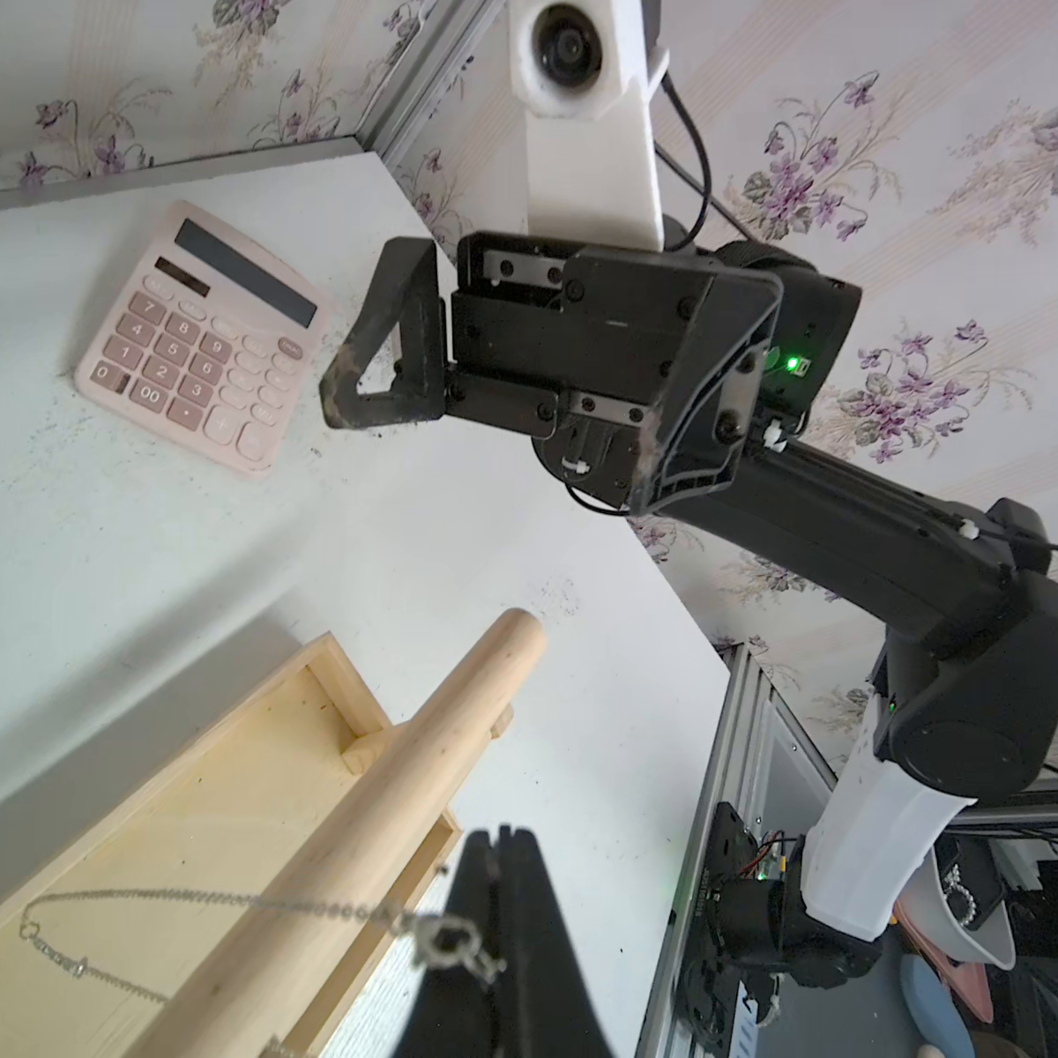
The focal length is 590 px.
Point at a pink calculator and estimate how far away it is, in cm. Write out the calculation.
Position in the image: (199, 358)
Endpoints: (164, 435), (266, 250)
Size in pixels = sqrt((266 - 164)**2 + (435 - 250)**2) = 211 px
Real size ~ 14.8 cm
Depth = focal length * real size / size in pixels = 590 * 14.8 / 211 = 41.4 cm
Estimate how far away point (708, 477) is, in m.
0.201
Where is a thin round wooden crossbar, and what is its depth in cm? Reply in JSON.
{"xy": [252, 986], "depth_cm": 10.2}
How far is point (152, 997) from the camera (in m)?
0.281
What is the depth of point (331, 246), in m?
0.534
